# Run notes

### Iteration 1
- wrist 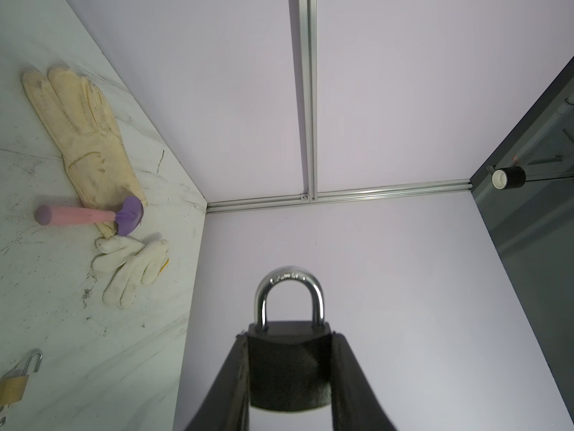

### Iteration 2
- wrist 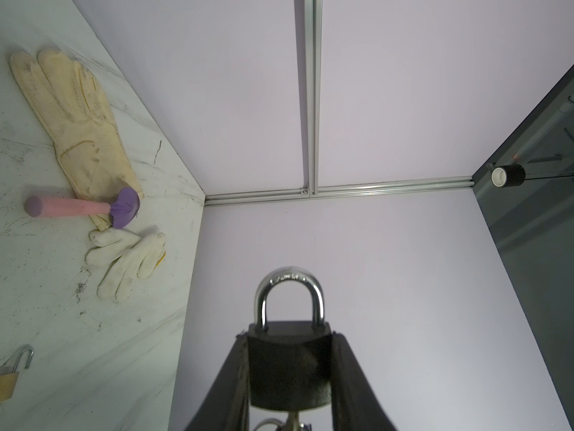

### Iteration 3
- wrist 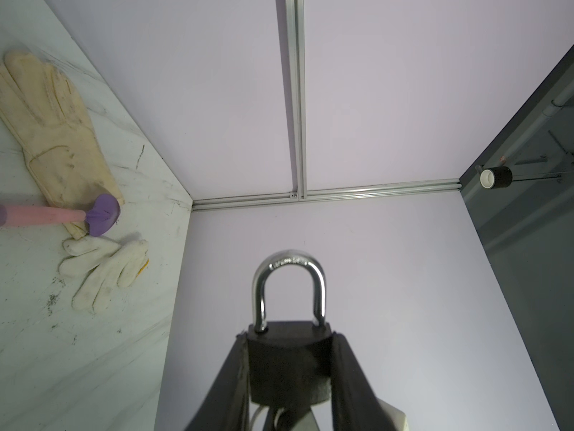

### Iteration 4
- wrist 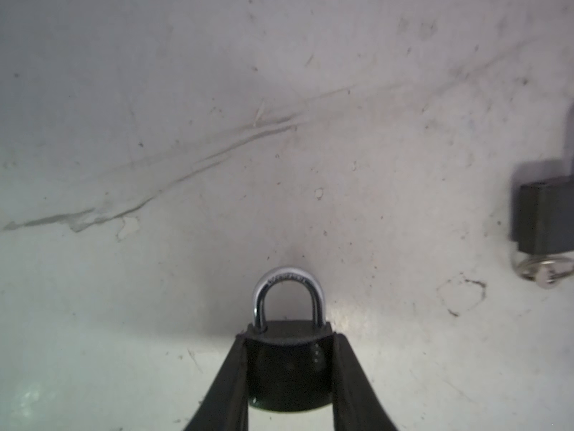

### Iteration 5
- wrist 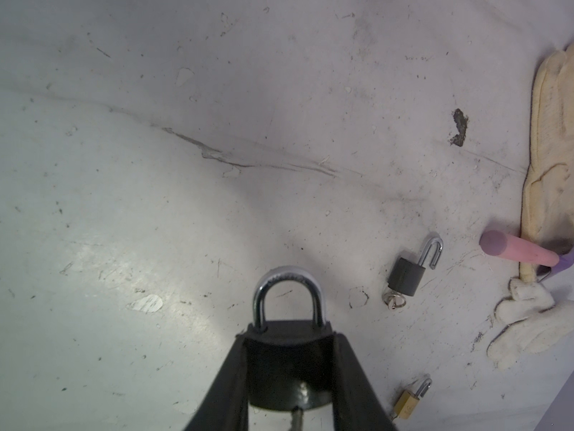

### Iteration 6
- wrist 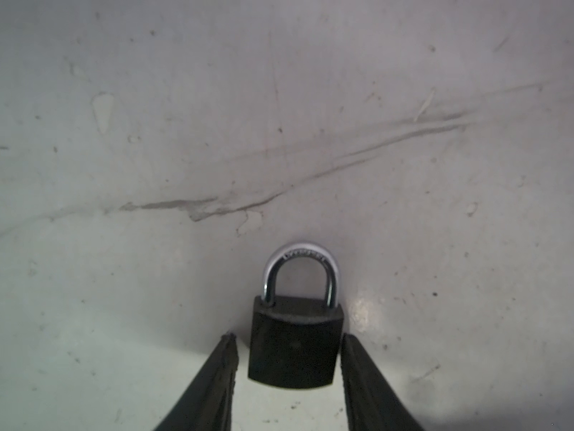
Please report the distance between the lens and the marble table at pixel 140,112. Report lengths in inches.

3.0 in

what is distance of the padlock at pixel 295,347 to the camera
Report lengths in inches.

3.4 in

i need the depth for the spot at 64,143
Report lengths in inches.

3.1 in

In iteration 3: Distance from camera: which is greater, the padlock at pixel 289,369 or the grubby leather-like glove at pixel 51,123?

The grubby leather-like glove

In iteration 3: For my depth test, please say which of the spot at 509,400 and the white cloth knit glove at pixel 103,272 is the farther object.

The spot at 509,400

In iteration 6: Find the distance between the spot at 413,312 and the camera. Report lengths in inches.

3.7 in

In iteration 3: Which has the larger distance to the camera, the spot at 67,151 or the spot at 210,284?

The spot at 210,284

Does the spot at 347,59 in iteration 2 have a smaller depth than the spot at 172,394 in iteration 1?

Yes

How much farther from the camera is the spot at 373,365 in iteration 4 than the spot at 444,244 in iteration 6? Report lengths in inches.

1.2 in

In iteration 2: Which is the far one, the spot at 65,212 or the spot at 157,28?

The spot at 157,28

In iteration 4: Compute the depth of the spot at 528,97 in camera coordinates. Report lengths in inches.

3.9 in

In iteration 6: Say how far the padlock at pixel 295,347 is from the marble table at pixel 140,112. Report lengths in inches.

3.5 in

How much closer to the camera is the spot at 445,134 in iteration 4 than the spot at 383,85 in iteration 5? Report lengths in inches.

3.2 in

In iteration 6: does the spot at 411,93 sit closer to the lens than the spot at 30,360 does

Yes

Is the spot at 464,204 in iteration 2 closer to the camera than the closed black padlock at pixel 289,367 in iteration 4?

No

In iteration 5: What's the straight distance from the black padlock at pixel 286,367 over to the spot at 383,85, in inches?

7.2 in

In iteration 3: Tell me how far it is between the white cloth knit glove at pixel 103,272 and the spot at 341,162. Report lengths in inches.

24.6 in

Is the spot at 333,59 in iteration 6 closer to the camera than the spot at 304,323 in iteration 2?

Yes

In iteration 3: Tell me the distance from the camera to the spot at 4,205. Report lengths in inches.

11.5 in

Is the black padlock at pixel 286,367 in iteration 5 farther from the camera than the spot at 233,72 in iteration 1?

No

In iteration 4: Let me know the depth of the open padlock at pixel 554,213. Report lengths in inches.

3.8 in

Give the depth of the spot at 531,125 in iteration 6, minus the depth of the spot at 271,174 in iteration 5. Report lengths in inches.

-3.5 in

